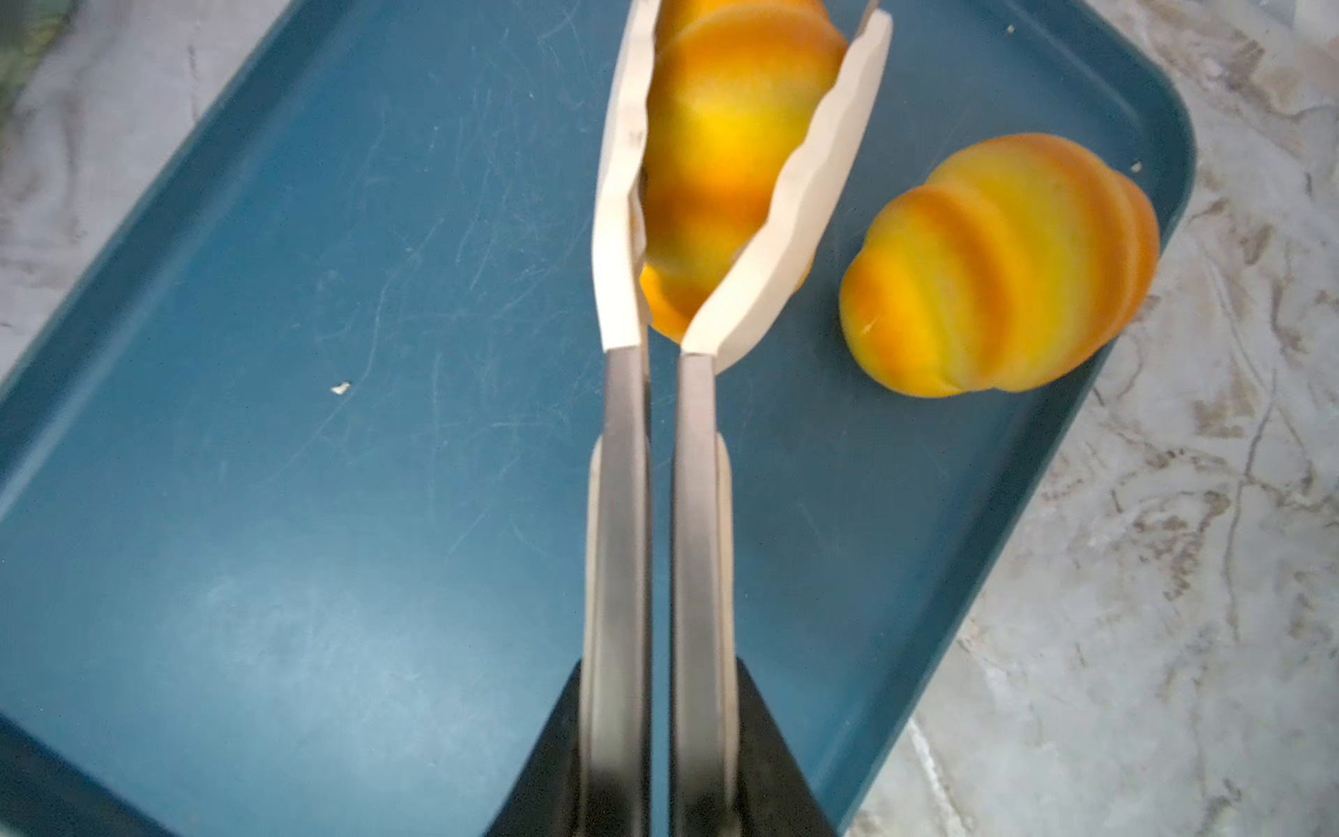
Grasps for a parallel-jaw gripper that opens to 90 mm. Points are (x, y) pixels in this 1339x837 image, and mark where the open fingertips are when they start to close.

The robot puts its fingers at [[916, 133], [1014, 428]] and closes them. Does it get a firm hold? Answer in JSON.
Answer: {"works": true}

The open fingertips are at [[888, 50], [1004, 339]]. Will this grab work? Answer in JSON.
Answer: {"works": false, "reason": "finger_hits_object"}

